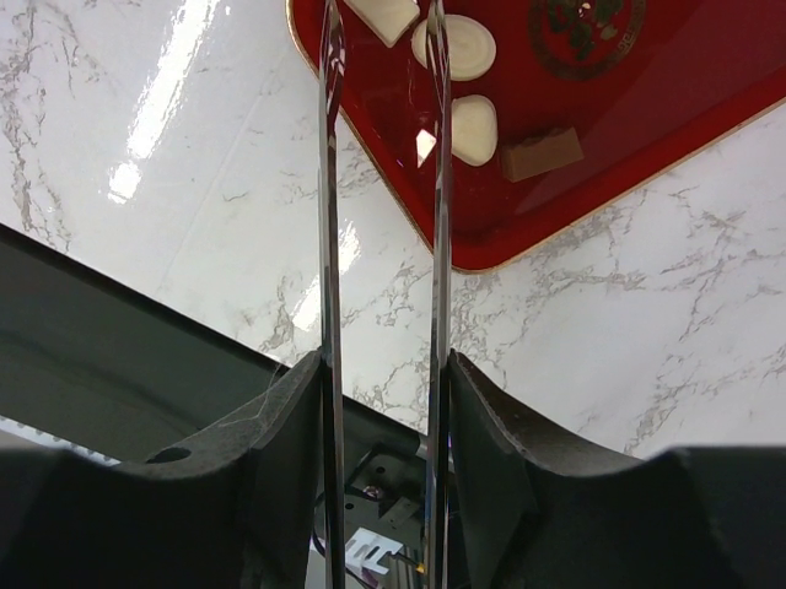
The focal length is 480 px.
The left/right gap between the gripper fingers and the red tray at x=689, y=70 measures 150 mm right.
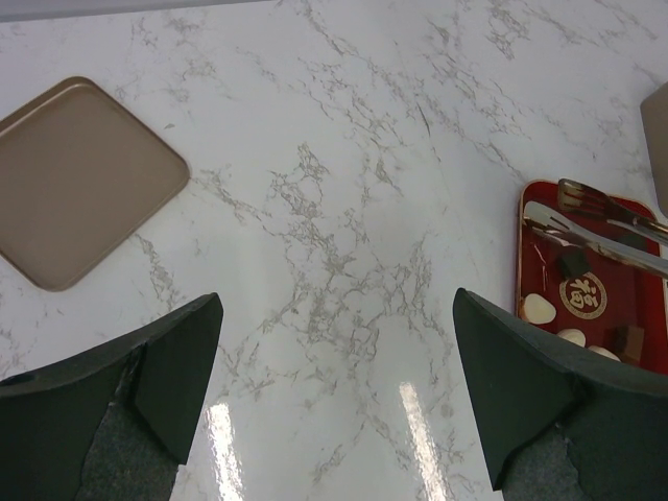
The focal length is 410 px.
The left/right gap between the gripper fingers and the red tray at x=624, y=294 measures 320 mm right.
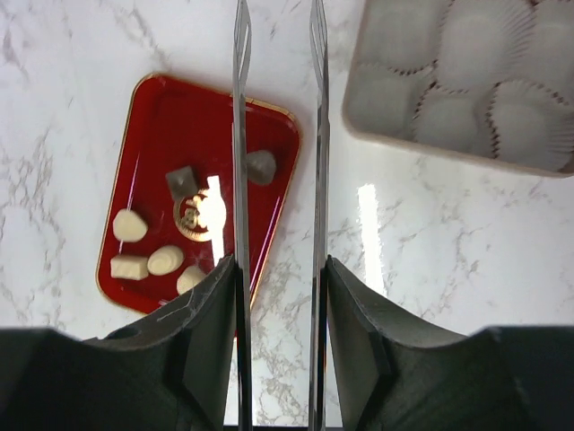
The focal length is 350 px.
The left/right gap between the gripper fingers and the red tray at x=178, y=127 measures 102 mm left.
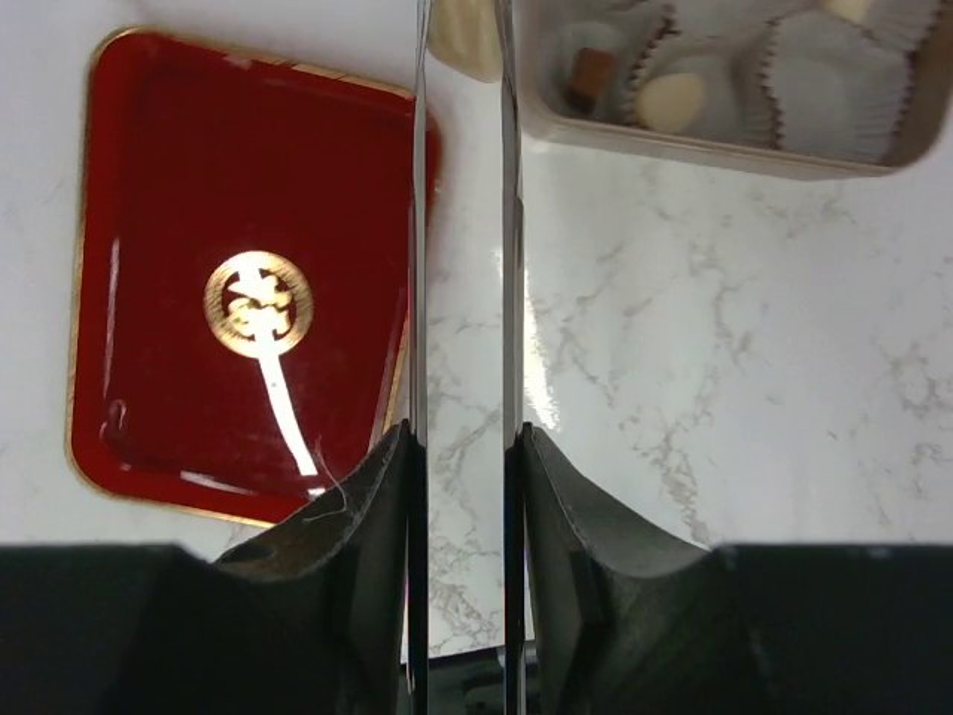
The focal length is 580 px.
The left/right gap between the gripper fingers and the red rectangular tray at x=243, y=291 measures 119 mm left.
